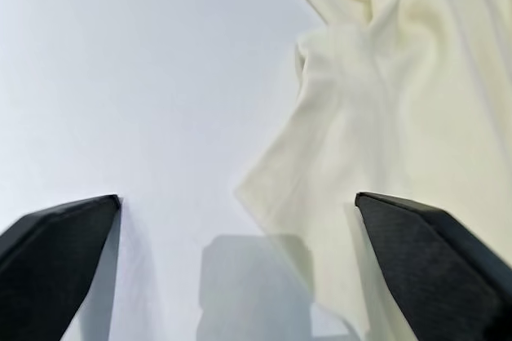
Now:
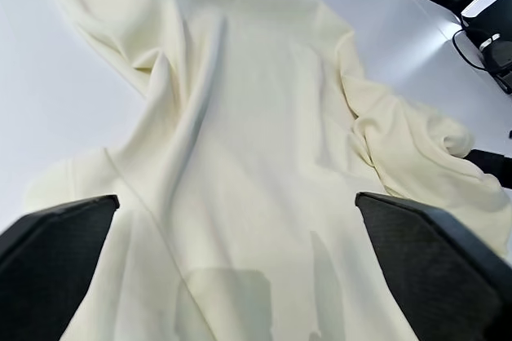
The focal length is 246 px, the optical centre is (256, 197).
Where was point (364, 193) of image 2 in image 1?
on the gripper
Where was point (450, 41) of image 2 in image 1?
out of view
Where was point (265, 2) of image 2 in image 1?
out of view
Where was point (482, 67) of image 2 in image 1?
out of view
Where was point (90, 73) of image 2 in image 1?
out of view
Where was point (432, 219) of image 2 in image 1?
on the gripper
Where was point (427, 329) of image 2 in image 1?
on the gripper
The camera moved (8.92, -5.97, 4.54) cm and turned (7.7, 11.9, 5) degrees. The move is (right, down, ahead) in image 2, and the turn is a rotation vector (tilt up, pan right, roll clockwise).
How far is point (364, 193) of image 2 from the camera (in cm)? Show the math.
Match in image 1: it moves with the camera, so can't triangulate
Depth by eye: about 9.6 cm
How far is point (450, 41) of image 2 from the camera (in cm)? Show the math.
Match in image 1: out of view, so can't triangulate
Depth by eye: about 59.9 cm
